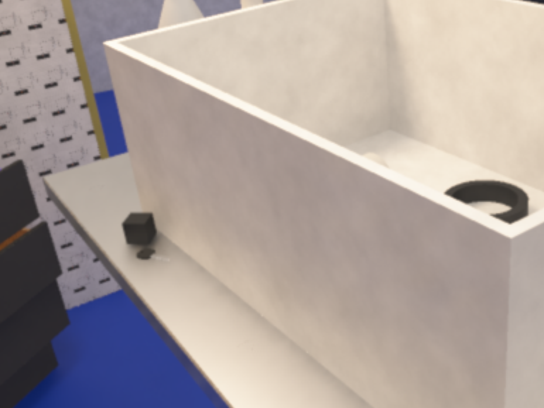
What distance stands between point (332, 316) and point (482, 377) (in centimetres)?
17.5

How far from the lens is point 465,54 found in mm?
959

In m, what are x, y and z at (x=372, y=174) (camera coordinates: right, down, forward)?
(0.067, -0.020, 0.517)

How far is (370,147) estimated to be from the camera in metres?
1.10

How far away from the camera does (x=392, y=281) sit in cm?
54.1

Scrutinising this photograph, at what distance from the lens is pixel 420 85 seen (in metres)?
1.05

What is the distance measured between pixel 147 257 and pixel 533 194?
1.509ft

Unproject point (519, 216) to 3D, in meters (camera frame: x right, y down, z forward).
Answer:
(0.272, 0.013, 0.837)

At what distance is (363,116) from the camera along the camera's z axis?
1.11 meters

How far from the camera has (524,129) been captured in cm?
91.2

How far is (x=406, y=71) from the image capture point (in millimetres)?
1070

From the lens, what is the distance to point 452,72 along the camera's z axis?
99.0 cm

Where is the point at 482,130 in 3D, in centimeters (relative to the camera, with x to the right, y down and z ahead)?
(26.8, -9.4, 97.6)

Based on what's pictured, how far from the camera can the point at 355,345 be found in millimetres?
620
